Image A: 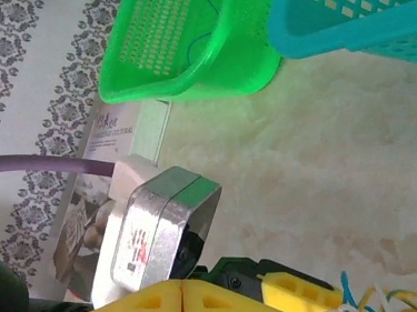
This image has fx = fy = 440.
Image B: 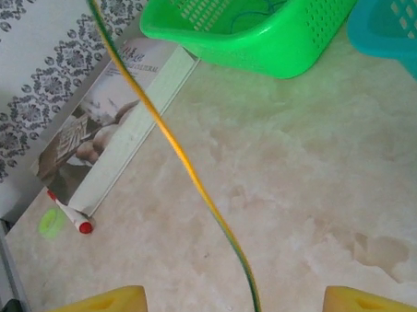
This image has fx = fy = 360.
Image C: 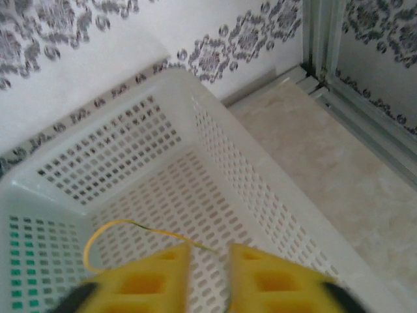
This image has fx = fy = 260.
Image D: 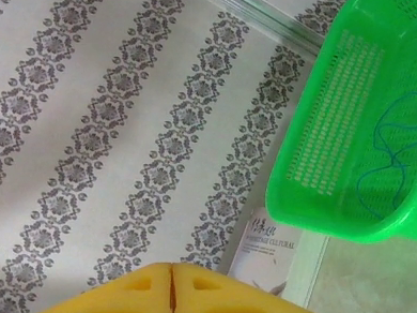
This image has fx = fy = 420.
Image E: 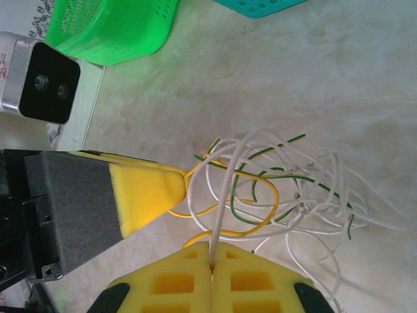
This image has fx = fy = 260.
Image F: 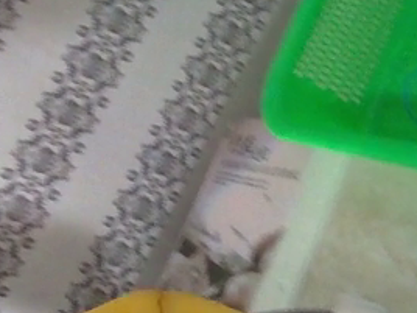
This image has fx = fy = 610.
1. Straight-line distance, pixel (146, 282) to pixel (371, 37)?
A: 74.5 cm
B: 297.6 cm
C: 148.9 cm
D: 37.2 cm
D
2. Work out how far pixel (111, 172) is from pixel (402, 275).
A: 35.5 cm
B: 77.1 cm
A
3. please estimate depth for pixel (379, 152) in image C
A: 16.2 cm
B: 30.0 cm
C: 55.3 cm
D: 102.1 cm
B
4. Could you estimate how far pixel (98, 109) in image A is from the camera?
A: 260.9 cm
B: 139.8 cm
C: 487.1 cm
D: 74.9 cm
D
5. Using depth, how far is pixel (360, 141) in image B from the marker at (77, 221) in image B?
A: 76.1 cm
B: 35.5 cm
B
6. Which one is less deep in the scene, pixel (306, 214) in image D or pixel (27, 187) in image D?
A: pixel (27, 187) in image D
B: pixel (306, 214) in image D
B
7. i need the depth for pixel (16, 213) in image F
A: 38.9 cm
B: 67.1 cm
B
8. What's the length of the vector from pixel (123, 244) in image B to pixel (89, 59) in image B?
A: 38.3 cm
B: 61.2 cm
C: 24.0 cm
A
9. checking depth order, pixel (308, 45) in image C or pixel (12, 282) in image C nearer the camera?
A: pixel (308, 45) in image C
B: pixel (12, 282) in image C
B
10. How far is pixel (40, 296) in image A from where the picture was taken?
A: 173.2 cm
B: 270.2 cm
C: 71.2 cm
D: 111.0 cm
C
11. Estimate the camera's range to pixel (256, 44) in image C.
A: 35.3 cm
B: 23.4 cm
A
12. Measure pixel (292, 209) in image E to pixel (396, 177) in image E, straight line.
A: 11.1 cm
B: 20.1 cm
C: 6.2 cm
C
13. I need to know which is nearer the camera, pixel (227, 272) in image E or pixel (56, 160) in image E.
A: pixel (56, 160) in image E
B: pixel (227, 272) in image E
B
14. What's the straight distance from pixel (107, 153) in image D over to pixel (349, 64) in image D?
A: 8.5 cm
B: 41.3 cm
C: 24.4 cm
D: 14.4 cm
B
